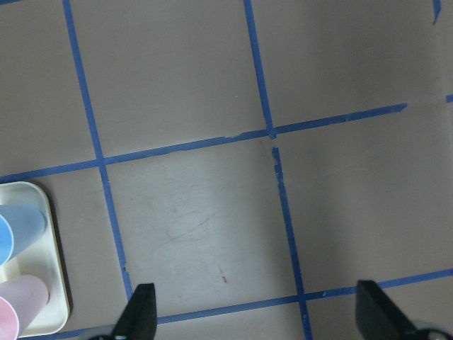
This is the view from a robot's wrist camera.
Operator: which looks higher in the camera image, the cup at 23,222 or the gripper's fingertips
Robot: The cup at 23,222.
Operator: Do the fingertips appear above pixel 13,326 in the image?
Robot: Yes.
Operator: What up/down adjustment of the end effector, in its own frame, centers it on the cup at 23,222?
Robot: Down 3.4 cm.
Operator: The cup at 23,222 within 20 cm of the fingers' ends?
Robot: No.
